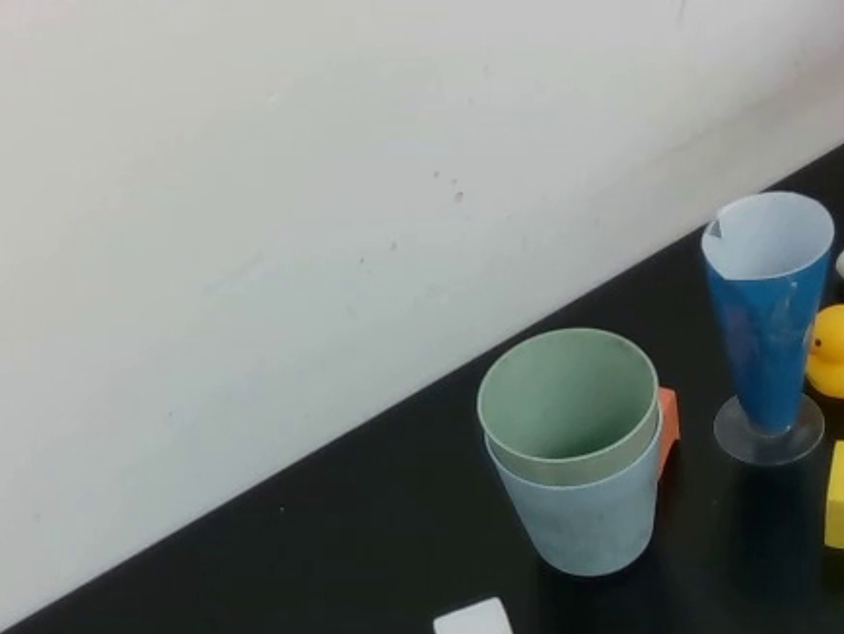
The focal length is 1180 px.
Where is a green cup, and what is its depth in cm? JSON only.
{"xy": [570, 397], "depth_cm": 57.2}
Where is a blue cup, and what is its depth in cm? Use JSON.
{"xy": [769, 242], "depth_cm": 54.7}
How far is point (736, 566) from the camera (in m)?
0.571
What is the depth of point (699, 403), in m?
0.647
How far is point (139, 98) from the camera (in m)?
0.517
